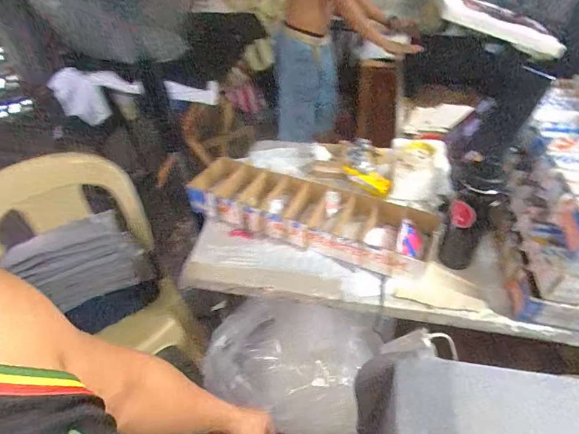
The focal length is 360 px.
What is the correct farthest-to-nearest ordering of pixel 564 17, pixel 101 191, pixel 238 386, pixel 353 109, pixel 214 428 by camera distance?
pixel 353 109 → pixel 564 17 → pixel 101 191 → pixel 238 386 → pixel 214 428

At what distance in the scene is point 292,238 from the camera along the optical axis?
87.9 cm

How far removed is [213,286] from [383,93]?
1975mm

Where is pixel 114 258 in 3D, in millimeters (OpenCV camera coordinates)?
(-502, 121, 1078)

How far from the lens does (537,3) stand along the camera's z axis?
61.02 inches

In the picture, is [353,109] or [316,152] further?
[353,109]

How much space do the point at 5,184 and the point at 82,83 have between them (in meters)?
0.77

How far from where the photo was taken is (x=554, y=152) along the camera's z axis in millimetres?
705

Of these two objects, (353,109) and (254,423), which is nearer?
(254,423)

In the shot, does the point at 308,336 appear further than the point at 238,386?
Yes

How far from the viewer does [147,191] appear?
2354mm

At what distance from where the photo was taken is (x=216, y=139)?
2.81m

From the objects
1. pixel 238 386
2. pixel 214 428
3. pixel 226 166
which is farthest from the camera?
pixel 226 166

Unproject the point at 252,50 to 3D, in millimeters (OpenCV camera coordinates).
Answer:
(-242, -1114, 2429)

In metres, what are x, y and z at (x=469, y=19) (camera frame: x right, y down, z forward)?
(0.846, -0.931, 1.628)

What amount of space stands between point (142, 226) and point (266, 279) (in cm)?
65.0

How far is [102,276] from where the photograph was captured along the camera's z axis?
3.529 feet

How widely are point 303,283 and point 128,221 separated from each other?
74.1 cm

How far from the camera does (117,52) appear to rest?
1.45m

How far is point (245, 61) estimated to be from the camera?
103.23 inches

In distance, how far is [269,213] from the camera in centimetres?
87.7

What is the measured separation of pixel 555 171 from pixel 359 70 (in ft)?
6.13

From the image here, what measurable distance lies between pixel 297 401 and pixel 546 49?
177.7 cm
